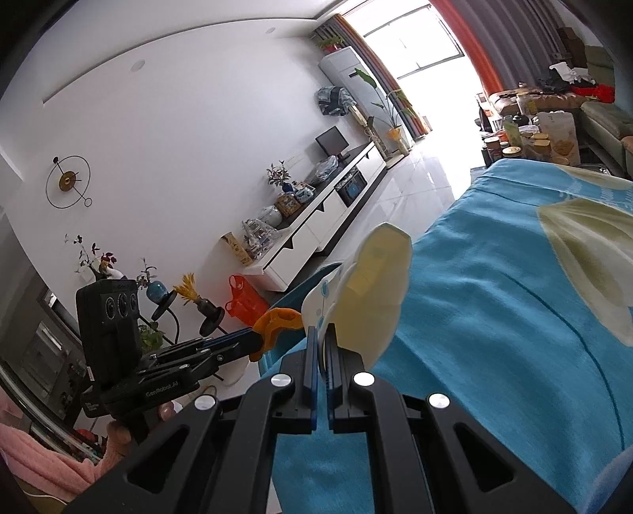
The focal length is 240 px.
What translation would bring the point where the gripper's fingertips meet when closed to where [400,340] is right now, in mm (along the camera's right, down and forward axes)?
(61, 14, 43)

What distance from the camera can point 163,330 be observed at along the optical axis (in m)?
1.351

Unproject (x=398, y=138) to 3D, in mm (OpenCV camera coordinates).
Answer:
(1002, -1710, 2612)

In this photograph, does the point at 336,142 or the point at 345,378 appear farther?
the point at 336,142

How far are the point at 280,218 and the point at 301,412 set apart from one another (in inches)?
74.83

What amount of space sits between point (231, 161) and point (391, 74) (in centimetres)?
253.1

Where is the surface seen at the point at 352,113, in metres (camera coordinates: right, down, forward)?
(0.413, -1.985, 2.509)

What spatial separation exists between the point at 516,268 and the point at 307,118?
2735 mm

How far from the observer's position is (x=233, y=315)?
5.058ft

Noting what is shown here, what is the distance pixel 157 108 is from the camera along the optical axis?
1.304 metres

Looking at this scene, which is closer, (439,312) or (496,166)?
(439,312)

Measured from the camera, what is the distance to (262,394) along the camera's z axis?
7.0 cm

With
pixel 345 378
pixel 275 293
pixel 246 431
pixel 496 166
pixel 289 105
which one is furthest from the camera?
pixel 289 105

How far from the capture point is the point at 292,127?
214.9 cm

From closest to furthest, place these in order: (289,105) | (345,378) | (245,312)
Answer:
(345,378), (245,312), (289,105)

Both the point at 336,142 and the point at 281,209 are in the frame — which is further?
the point at 336,142

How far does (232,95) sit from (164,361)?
241.0cm

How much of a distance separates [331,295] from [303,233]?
1.698m

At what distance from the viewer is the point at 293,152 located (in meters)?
2.149

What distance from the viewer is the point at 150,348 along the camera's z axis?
1121 millimetres

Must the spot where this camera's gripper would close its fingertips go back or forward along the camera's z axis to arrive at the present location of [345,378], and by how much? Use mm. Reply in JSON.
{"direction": "back", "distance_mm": 47}

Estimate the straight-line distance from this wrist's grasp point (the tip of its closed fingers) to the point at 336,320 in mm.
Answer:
22

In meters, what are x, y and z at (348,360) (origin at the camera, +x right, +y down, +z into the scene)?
(0.012, 0.035, 0.092)

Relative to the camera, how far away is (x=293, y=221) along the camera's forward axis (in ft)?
5.747

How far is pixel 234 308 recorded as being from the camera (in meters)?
1.539

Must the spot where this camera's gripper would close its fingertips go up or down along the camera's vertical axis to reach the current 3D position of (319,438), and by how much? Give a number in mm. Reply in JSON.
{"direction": "down", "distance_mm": 81}
